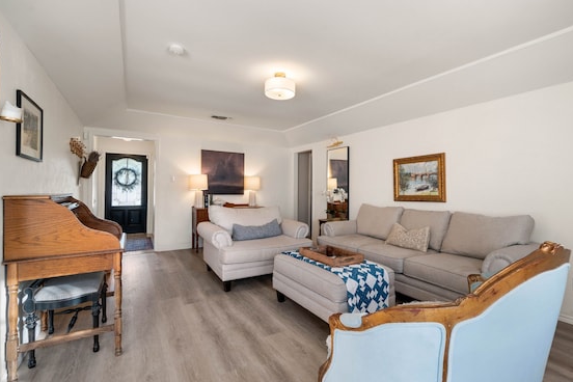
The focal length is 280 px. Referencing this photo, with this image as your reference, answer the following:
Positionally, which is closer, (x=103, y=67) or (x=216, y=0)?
(x=216, y=0)

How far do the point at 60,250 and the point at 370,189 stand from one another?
12.9ft

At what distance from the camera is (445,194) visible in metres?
3.49

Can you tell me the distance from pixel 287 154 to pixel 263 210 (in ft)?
9.49

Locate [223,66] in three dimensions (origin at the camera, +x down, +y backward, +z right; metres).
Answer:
(-1.30, -2.95, -0.65)

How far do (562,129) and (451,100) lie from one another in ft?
3.55

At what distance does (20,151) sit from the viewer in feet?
6.26

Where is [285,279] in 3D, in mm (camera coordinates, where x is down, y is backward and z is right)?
(865, -2680, -1)

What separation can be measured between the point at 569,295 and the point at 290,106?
12.7 feet

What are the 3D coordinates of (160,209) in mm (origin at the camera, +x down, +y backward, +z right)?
(344, -5226, -2337)

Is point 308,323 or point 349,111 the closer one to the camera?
point 308,323

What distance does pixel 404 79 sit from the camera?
124 inches

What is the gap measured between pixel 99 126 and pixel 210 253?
3050mm

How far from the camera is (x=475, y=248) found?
2.72 m

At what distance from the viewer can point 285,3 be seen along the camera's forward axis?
1942 mm

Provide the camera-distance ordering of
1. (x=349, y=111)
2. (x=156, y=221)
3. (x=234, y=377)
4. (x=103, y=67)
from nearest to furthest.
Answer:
(x=234, y=377), (x=103, y=67), (x=349, y=111), (x=156, y=221)

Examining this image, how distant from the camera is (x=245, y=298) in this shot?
2968 millimetres

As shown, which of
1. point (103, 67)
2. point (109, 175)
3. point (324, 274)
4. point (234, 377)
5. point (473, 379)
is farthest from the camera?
point (109, 175)

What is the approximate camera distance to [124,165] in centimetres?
668

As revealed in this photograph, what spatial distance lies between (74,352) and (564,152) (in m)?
4.38

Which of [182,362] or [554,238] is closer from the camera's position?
[182,362]

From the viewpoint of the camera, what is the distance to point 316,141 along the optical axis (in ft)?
18.9

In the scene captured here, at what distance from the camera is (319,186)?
5.64 m
